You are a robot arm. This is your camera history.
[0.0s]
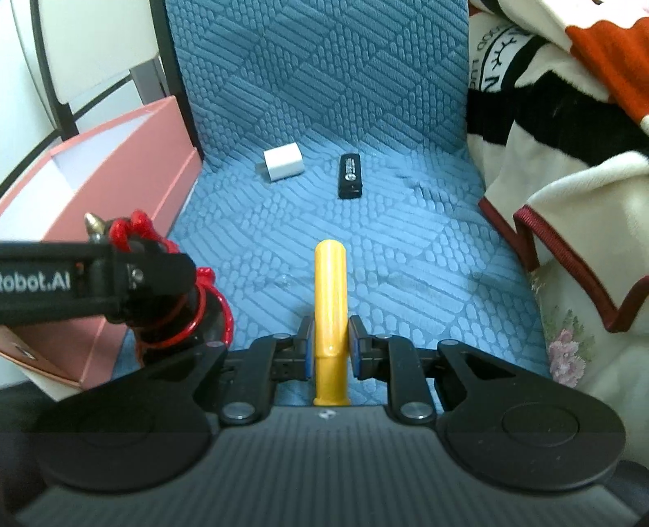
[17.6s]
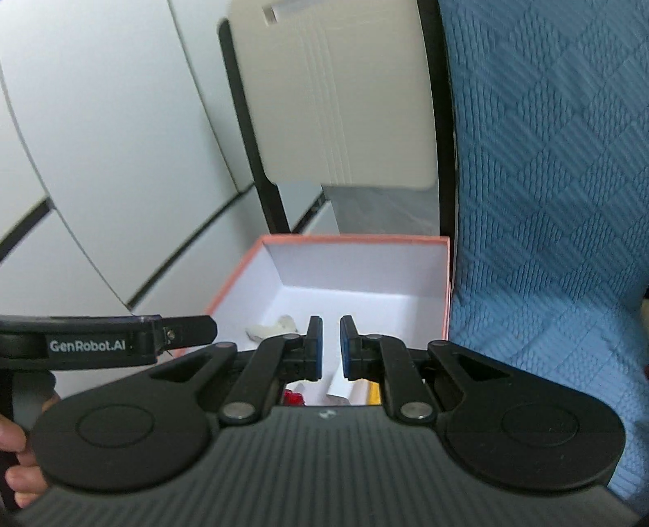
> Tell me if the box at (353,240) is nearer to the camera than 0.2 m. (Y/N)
N
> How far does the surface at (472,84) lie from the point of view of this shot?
That's 0.264 m.
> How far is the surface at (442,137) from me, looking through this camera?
The camera is 0.335 m from the surface at (442,137).
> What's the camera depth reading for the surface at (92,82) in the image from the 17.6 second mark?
0.317 m or so.
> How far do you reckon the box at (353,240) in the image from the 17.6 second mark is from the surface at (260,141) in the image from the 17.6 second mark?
Around 0.246 m.
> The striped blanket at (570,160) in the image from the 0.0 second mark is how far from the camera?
Close to 0.153 m.
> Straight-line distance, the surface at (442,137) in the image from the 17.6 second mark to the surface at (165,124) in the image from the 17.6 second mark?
Around 0.495 m, point to point.
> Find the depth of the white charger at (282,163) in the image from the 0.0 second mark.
Around 0.335 m.
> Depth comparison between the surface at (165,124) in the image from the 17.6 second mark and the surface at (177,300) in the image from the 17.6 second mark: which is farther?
I'd go with the surface at (177,300) in the image from the 17.6 second mark.
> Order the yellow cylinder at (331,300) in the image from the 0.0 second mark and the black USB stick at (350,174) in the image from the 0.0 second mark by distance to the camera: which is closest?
Closer: the yellow cylinder
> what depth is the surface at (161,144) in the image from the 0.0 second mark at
Estimated at 0.303 m.
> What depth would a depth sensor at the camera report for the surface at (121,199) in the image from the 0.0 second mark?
Maybe 0.239 m.
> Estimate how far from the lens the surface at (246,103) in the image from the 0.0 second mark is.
That's 0.332 m.
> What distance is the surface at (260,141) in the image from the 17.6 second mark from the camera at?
Around 0.501 m.
